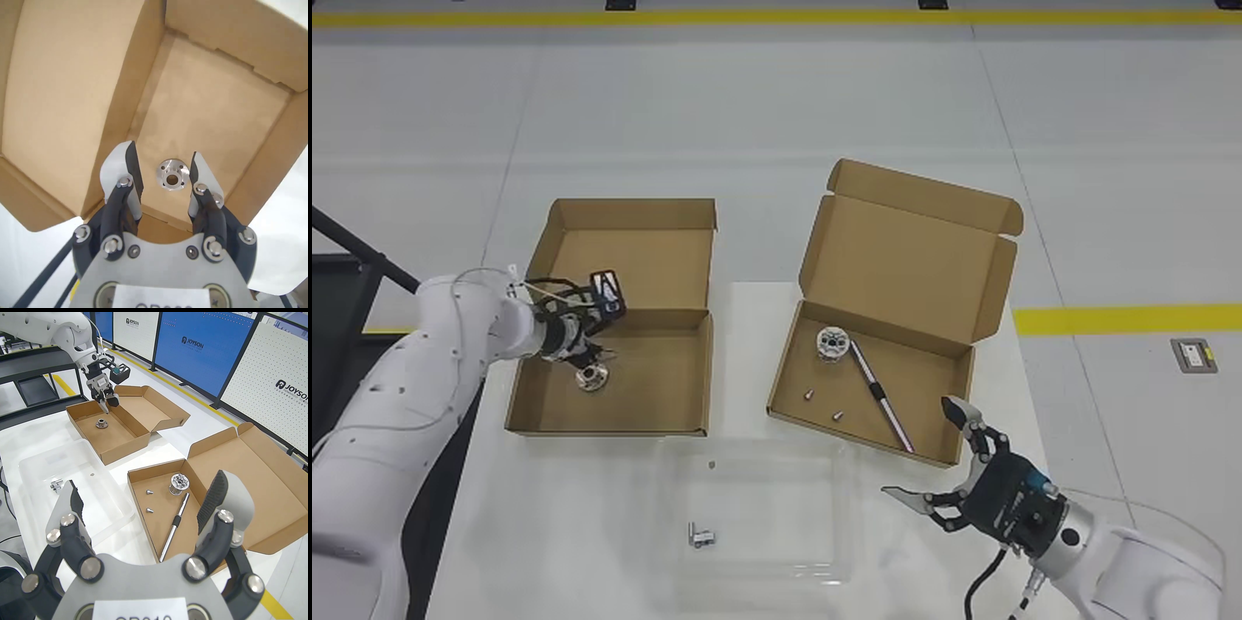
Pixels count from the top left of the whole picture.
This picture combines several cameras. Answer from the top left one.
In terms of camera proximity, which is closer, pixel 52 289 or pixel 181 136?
pixel 181 136

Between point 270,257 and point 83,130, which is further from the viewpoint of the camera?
point 270,257

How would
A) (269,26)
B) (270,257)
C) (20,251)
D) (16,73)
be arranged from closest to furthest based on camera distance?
(269,26) < (16,73) < (270,257) < (20,251)

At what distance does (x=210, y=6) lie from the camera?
144mm

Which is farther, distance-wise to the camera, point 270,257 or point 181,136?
point 270,257

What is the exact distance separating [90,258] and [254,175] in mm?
223

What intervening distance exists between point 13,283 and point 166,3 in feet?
8.616

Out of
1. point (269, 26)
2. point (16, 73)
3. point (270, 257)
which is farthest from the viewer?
point (270, 257)

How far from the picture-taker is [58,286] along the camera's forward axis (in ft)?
4.154

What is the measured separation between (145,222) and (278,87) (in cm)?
28.1

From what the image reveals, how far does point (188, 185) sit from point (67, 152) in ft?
0.627

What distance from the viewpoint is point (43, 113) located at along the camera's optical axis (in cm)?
18.5

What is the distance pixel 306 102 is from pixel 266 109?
46 millimetres

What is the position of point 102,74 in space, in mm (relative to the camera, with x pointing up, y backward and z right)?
(85, -149, -55)

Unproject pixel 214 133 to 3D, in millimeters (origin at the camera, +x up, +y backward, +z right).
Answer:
(31, -212, 92)

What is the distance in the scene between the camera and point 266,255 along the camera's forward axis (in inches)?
10.33

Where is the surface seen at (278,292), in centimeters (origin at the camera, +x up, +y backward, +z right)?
(-33.3, -28.5, 30.0)

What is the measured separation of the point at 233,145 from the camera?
0.213 m

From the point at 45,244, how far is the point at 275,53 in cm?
153.4

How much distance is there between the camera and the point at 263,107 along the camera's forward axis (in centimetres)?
19.4

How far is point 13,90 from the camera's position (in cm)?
19.6

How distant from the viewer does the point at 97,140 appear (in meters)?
0.165

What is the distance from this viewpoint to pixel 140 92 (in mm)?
197
